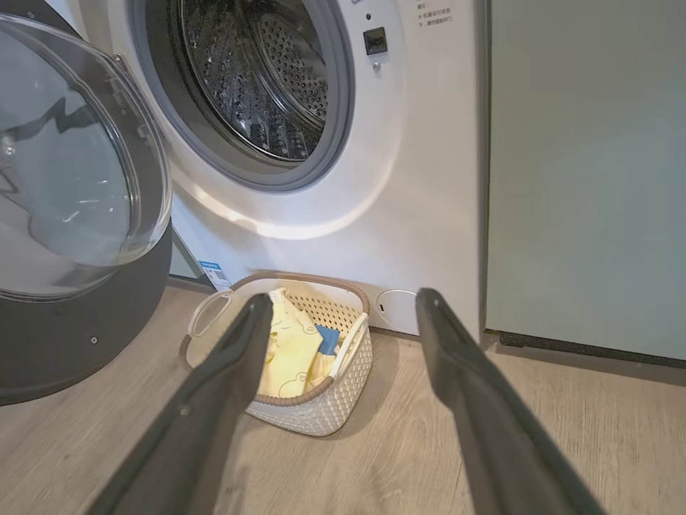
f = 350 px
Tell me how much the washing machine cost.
I can't tell what the washing machine cost from a photo.
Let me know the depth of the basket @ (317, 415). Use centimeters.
From the lens, the basket @ (317, 415) is about 47.1 centimetres away.
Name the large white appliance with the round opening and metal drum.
A front-loading washing machine.
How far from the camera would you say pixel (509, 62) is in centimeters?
Pixel (509, 62) appears at a camera distance of 29.3 centimetres.
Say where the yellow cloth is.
The yellow cloth is in the laundry basket on the floor.
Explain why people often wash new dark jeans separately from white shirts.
The dye in new dark jeans can run and stain white shirts.
